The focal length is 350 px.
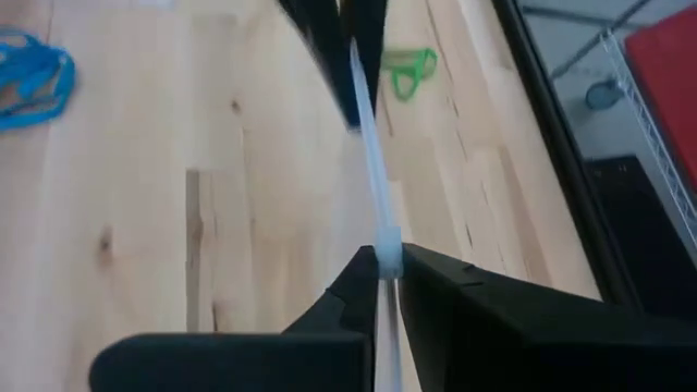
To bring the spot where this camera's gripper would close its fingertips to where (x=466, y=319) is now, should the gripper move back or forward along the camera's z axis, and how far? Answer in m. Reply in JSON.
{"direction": "back", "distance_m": 0.047}

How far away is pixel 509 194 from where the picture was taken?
347 millimetres

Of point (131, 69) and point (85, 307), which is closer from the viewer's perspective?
point (85, 307)

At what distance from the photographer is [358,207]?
296 millimetres

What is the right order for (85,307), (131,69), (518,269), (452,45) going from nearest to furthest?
(85,307) < (131,69) < (518,269) < (452,45)

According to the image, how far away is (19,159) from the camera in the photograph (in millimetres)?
239

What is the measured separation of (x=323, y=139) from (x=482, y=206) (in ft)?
0.53

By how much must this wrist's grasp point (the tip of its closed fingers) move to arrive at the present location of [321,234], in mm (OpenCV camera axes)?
(-33, 10, 170)

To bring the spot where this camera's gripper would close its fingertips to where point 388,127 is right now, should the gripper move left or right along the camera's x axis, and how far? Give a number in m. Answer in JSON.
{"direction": "right", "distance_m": 0.026}

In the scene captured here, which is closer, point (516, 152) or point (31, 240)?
point (31, 240)

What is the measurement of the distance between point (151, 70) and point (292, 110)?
11.8cm

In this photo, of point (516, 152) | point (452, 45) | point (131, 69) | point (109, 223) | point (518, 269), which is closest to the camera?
point (109, 223)

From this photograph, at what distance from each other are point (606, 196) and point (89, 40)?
2.391ft

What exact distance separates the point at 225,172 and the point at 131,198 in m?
0.07

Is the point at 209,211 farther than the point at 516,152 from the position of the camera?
No

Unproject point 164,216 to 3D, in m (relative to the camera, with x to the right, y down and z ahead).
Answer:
(-0.132, 0.013, 0.252)

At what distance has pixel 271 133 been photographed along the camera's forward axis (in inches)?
11.74

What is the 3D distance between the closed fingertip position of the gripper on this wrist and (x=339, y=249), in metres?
0.17

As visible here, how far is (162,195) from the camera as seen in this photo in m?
0.26

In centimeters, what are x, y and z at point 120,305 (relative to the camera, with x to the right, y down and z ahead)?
(-14.8, 6.9, 22.5)

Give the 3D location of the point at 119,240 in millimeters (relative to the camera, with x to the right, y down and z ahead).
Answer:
(-157, 28, 238)

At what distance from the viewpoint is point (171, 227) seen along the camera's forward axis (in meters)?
0.25

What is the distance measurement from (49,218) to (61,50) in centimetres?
13.1

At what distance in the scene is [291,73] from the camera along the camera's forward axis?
1.069ft

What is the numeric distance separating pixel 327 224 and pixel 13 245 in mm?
204

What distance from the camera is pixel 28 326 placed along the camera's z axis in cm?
20.9

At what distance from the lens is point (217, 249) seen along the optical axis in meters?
0.25
